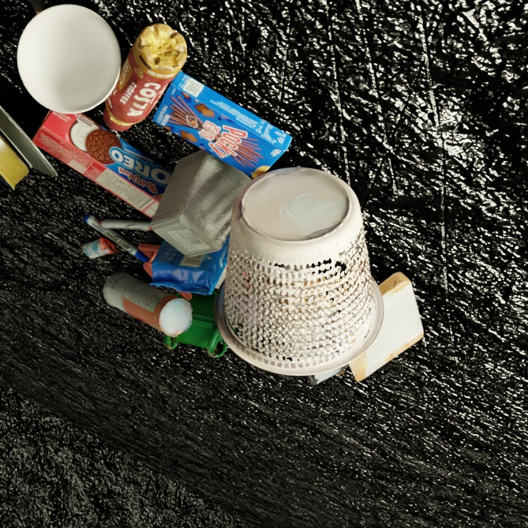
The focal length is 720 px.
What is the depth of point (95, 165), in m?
0.998
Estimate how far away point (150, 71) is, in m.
0.817
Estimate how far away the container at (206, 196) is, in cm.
96.8
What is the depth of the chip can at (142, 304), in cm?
133.2
